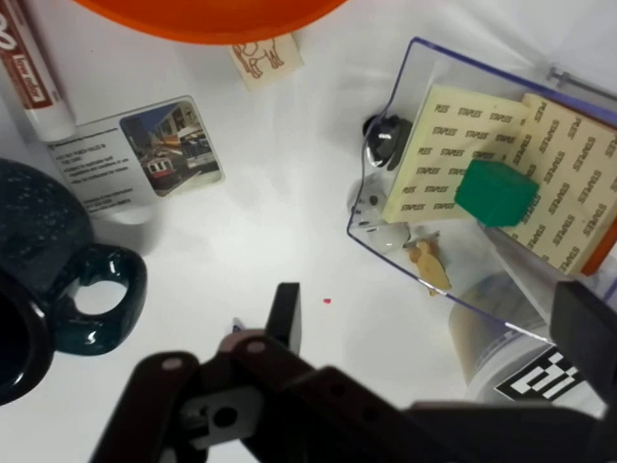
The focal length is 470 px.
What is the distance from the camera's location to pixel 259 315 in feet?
1.178

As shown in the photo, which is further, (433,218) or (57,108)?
(433,218)

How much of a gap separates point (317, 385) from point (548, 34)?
0.857 feet

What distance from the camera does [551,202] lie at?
25.8 cm

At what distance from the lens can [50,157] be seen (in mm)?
277

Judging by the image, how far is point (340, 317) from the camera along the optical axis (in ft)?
1.211

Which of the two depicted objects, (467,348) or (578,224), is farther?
(467,348)

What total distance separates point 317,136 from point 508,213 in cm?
12.2

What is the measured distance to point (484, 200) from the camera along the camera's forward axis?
0.270 metres

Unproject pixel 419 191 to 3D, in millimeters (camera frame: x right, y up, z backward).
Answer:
(64, 23, -267)

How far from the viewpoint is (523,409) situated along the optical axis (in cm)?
9.2

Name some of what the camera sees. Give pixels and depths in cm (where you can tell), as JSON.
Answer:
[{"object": "see-through box", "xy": [484, 66]}, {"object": "round tub", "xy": [538, 380], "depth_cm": 31.5}, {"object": "green block", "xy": [496, 194], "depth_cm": 26.4}]

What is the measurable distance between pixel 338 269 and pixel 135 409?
0.254 m

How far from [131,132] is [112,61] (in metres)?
0.038

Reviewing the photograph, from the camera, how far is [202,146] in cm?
28.2

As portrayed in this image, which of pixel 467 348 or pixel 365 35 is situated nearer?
pixel 365 35

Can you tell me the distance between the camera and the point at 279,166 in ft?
0.963

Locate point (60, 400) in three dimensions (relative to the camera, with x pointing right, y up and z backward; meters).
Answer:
(-0.194, -0.133, -0.384)
